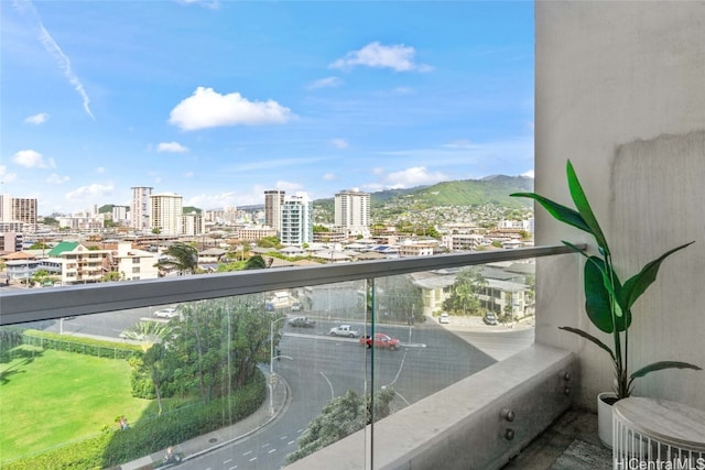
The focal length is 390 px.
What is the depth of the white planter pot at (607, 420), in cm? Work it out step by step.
Opposite edges: (606, 392), (606, 447)
Actual size ≈ 33.2 cm
Size in the image = 447 − 392 = 55 px
Distance from the camera = focal length × actual size ÷ size in the image = 390 × 33.2 ÷ 55 = 235.4 cm
